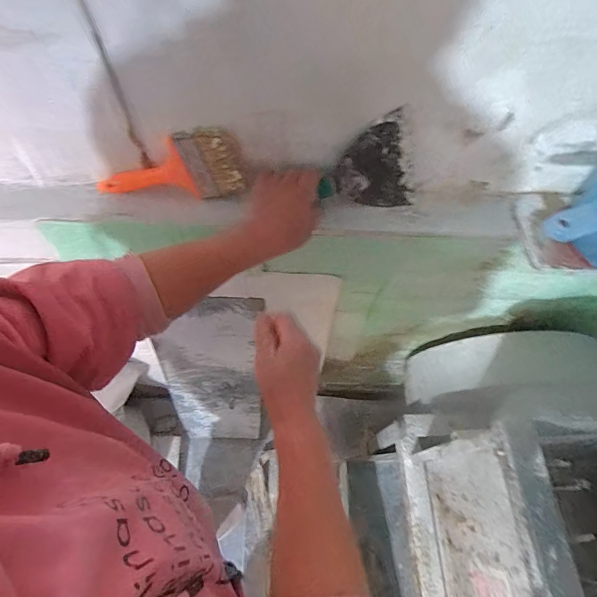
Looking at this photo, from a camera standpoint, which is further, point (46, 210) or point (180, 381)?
point (180, 381)

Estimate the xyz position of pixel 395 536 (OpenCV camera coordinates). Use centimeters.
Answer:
(30.4, 75.0, 121.4)

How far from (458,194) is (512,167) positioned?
72 millimetres

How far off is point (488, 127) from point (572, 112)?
90 millimetres

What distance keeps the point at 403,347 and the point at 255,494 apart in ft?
2.366

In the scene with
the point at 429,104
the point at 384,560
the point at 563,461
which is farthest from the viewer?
the point at 384,560

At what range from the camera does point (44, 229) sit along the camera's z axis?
1.676ft

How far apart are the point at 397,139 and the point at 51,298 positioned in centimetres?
40.4

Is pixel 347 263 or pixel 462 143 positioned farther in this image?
pixel 347 263

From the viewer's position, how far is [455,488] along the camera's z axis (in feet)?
2.290

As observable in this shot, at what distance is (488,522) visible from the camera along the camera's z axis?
1.958ft

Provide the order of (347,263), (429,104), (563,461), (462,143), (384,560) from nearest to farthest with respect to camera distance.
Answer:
(429,104) < (462,143) < (347,263) < (563,461) < (384,560)

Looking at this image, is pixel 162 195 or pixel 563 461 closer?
pixel 162 195

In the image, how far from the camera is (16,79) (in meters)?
0.387

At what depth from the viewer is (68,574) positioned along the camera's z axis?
0.168m

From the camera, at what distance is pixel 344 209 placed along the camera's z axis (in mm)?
529

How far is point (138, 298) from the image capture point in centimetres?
38.9

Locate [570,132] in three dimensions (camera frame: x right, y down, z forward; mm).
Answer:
(327, -200, 464)

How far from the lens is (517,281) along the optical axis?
0.631 m

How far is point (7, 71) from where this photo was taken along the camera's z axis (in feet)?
1.245

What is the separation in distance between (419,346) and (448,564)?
0.437 meters

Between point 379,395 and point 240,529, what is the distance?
0.625m

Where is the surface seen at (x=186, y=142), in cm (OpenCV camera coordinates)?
(-13.2, -18.4, 45.4)
